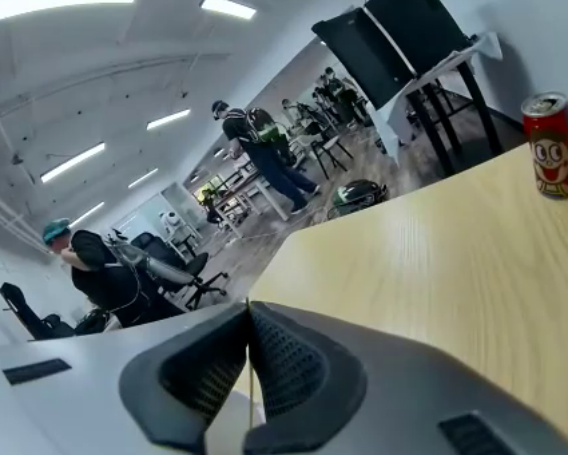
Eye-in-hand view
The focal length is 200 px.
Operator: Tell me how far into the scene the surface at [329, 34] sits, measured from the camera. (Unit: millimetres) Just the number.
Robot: 651
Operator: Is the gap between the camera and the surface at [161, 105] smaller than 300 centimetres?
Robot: No
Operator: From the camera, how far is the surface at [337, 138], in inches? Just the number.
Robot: 113.9
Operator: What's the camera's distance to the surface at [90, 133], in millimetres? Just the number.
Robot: 2699
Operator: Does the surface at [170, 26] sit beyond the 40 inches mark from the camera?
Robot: Yes
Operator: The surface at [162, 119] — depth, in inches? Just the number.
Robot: 130.4
